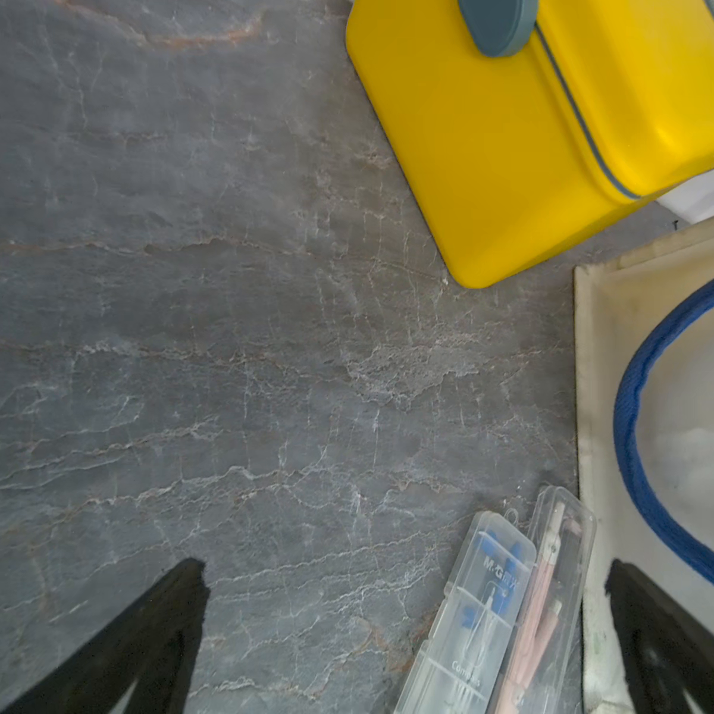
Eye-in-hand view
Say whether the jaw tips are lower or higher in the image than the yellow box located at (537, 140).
lower
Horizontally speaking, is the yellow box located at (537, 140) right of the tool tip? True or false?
true
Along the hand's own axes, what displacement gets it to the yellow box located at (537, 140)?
6.4 centimeters to the right, then 8.7 centimeters up, then 15.5 centimeters forward
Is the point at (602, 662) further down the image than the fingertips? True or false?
true
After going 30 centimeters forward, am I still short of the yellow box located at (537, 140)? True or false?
false
